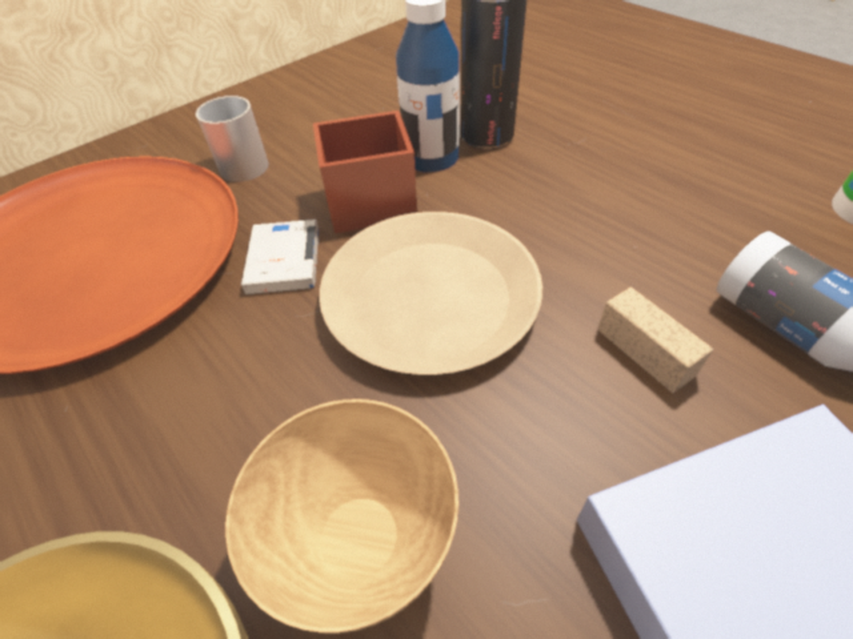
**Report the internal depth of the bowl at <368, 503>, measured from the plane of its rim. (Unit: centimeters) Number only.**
5.1

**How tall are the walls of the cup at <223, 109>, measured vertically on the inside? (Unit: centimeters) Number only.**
5.6

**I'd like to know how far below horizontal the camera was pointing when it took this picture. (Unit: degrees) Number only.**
50

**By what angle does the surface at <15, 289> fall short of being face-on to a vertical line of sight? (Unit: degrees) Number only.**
0

